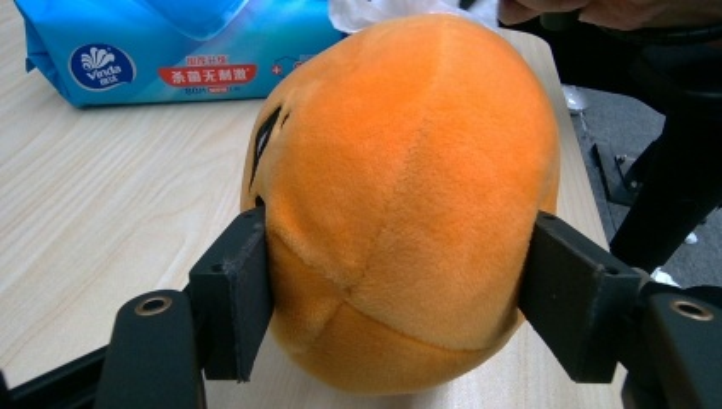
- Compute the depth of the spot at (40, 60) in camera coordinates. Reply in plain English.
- That's 22.0 cm.
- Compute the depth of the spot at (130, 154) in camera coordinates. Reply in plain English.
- That's 22.5 cm.
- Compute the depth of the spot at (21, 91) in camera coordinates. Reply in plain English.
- That's 25.5 cm.
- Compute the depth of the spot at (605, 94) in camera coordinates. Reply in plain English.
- That's 160.3 cm.
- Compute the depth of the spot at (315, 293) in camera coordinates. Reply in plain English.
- That's 7.4 cm.
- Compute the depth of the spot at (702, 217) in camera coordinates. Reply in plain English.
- That's 37.9 cm.
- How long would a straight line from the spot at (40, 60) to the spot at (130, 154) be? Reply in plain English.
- 7.6 cm
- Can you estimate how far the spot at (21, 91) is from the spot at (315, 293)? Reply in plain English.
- Looks like 30.5 cm.
